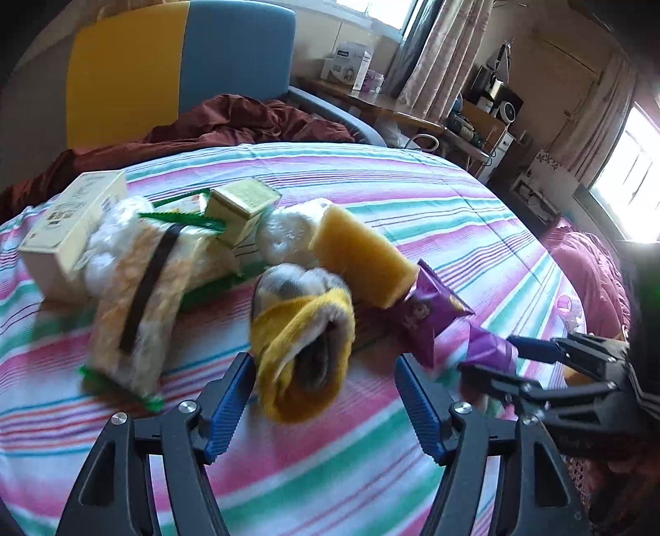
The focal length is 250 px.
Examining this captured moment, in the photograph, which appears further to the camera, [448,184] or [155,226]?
[448,184]

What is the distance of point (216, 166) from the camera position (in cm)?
24.4

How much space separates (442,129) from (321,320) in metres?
1.171

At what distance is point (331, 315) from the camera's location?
10.0 centimetres

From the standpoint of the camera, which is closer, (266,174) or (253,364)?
(253,364)

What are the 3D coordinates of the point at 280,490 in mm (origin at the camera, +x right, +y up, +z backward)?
(-21, -97, -91)

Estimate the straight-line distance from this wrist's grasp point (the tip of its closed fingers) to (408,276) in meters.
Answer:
0.064

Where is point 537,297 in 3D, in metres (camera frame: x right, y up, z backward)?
(0.305, -0.014, -0.267)

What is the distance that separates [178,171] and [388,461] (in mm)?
317

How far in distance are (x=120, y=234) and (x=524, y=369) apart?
34.0cm

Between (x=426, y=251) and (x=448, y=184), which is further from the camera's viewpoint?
(x=448, y=184)

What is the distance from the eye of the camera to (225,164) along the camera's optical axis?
0.252 m

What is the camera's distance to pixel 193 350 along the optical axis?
0.125m

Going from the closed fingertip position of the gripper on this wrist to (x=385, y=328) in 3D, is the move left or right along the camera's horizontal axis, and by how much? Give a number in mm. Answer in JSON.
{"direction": "right", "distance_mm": 43}

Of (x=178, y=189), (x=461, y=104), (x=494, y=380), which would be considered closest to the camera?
(x=494, y=380)

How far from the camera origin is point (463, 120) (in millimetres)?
1283

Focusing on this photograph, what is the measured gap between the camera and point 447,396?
0.260 ft

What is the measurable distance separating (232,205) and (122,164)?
0.240 metres

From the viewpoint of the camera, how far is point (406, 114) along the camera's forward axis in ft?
2.478

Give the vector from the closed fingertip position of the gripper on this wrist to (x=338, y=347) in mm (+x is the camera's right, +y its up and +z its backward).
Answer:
(6, 10, 26)

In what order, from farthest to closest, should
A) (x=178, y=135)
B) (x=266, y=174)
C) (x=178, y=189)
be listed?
(x=178, y=135) → (x=266, y=174) → (x=178, y=189)

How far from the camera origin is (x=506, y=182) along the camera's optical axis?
1.817 metres

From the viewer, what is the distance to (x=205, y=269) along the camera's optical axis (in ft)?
0.464

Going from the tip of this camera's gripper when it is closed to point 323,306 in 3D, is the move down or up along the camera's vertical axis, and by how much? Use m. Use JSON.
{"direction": "up", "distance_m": 0.028}

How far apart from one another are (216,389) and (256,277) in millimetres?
97

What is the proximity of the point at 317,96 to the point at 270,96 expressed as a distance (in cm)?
25.7

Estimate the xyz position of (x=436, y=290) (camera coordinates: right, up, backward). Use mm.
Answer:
(73, -2, -154)
